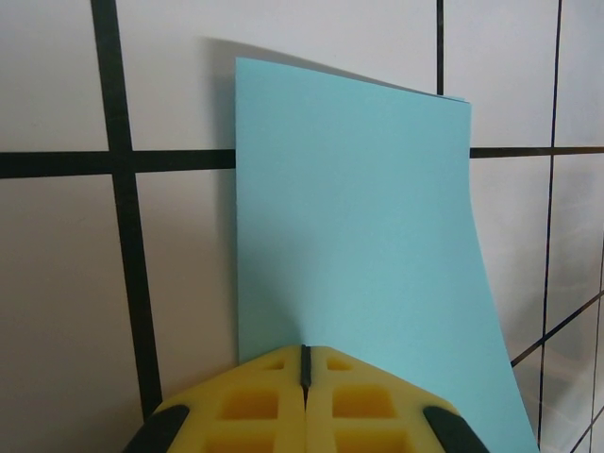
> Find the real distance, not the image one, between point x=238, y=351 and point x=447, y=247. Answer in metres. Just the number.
0.083
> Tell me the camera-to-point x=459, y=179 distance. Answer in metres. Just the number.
0.131
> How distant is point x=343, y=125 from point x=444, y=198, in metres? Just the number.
0.051
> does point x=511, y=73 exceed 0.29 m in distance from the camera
no
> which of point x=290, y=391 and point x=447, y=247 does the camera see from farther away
point x=447, y=247
